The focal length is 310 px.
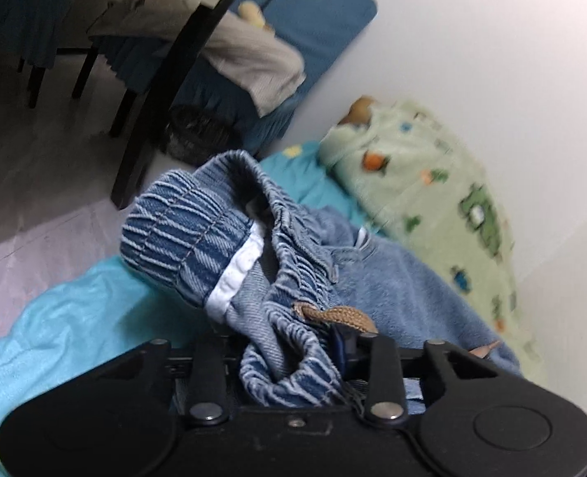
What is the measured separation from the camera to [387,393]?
0.211 ft

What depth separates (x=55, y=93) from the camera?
0.78m

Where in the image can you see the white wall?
(475, 48)

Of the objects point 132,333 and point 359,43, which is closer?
point 132,333

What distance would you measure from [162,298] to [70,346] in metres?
0.08

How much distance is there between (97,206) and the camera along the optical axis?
25.47 inches

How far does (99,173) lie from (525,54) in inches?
58.33

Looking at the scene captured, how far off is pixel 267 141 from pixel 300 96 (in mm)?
205

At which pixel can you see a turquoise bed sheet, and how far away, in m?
[83,320], 0.156 m

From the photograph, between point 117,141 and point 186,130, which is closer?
point 186,130

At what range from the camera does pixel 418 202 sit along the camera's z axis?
54.9 centimetres

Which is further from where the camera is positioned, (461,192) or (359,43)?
(359,43)

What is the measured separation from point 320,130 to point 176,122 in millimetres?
603

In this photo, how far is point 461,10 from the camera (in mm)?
749

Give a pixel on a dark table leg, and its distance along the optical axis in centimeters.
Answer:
(166, 90), 51.7 centimeters

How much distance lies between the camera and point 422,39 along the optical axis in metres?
0.85

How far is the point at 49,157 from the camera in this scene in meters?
0.62

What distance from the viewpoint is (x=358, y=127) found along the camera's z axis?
56.4cm

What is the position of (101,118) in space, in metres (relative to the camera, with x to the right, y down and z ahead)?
(-0.679, -0.431, 0.873)

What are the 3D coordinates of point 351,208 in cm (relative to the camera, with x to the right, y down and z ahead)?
(10.4, -5.4, 53.9)
